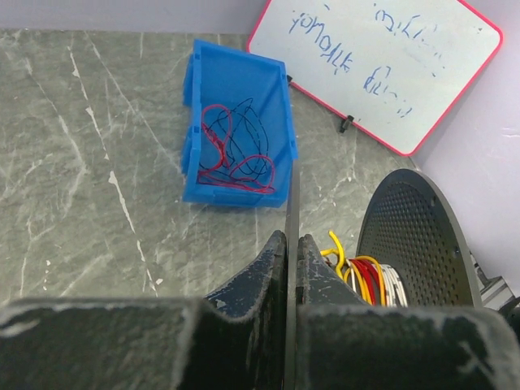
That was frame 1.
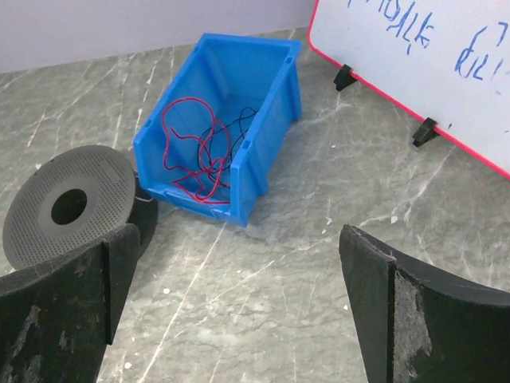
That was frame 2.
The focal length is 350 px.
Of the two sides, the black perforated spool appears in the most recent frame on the left.
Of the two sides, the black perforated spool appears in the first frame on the right.
